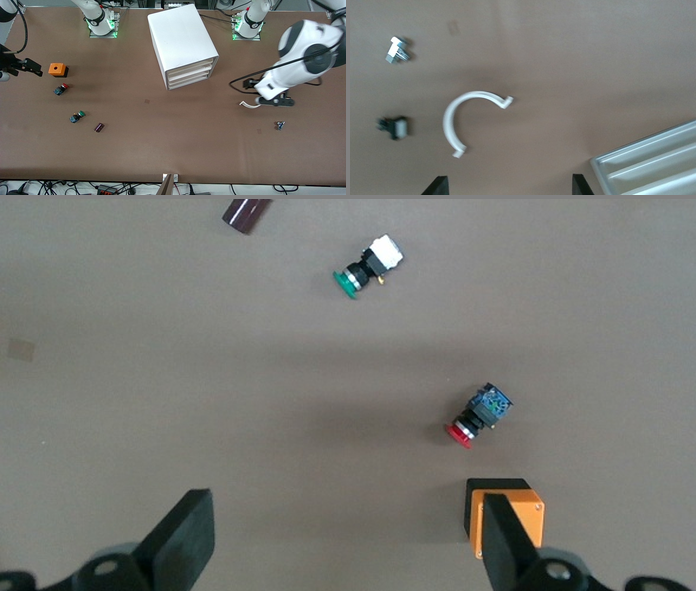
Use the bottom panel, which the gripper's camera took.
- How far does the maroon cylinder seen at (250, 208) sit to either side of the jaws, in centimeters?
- 13.1 cm to the left
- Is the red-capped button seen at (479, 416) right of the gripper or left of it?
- right
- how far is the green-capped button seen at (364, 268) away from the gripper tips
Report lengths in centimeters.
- approx. 37.9 cm
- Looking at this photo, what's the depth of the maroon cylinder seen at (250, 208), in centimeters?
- approx. 50.4 cm
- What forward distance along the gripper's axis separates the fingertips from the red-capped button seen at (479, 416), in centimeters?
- approx. 37.3 cm
